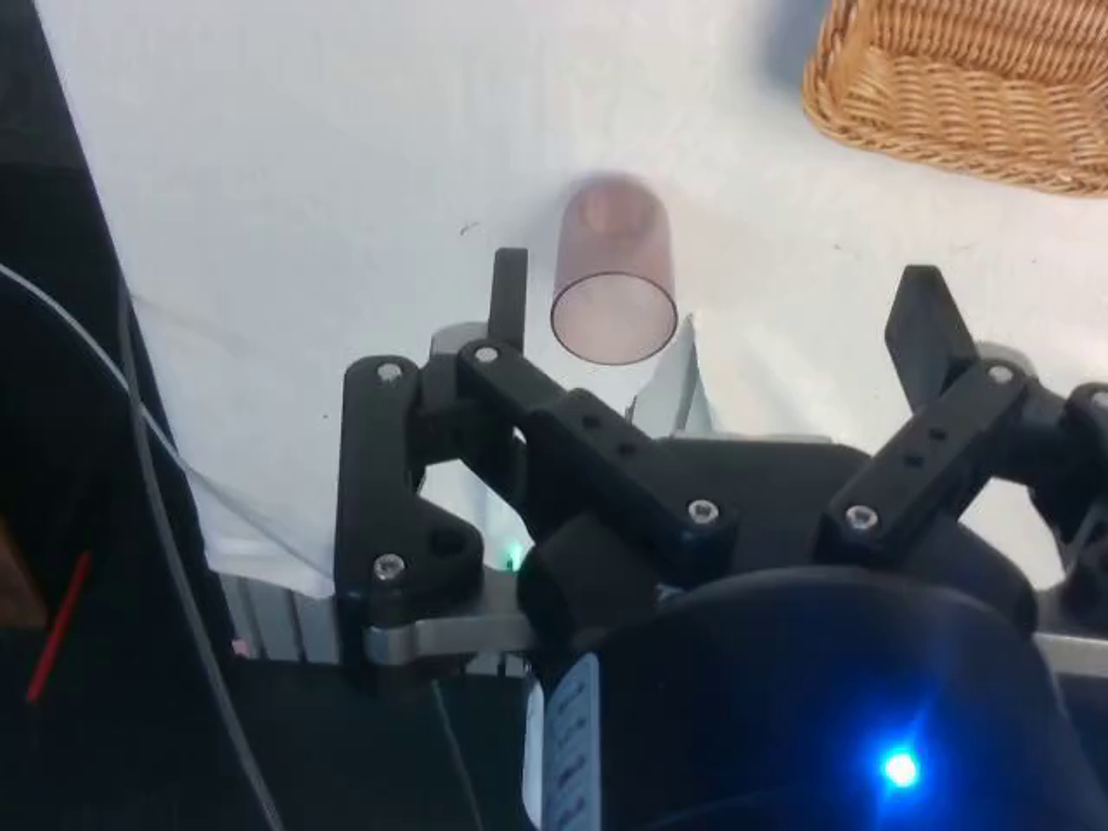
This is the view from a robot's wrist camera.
the pink cup real width: 2.5 inches
the pink cup camera depth: 21.7 inches
